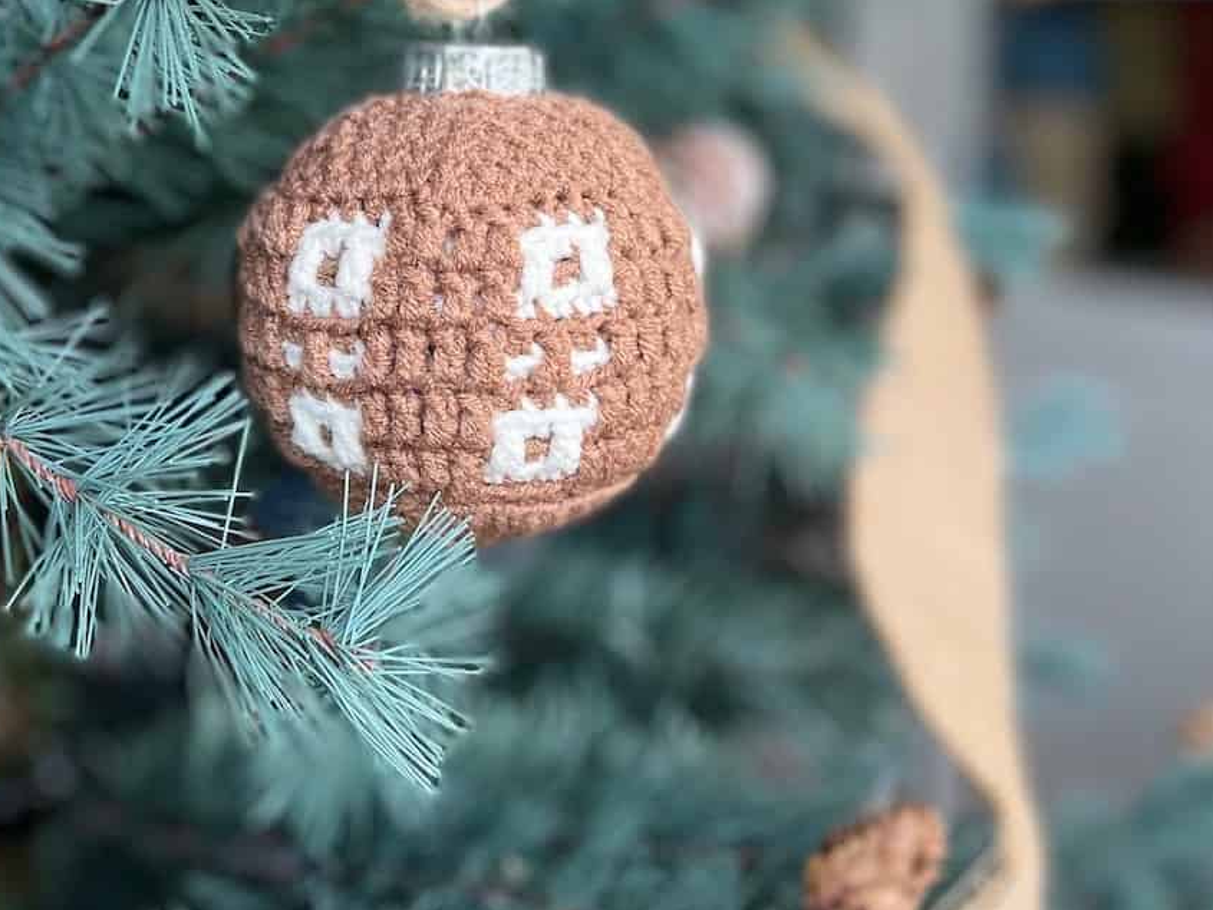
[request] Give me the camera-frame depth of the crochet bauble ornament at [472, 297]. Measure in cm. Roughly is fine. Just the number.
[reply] 37
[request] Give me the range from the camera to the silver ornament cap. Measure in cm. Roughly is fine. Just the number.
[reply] 39
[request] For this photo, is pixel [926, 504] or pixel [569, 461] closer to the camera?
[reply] pixel [569, 461]
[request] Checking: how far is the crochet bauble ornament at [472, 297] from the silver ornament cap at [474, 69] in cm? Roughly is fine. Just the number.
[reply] 5
